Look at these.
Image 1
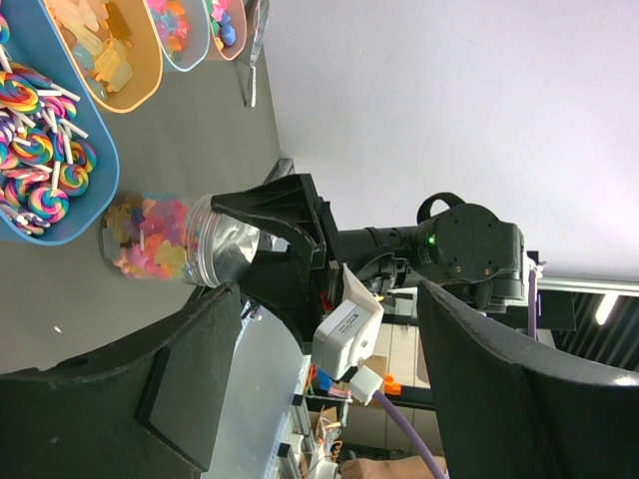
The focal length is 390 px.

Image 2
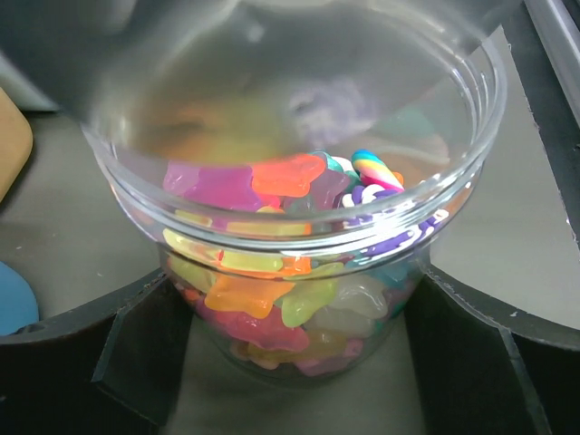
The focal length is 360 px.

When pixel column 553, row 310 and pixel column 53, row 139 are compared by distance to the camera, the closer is pixel column 553, row 310.
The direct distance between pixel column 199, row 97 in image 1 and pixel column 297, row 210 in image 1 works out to 267mm.
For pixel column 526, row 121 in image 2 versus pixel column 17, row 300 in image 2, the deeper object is pixel column 526, row 121 in image 2.
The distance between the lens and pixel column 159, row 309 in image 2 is 106mm.
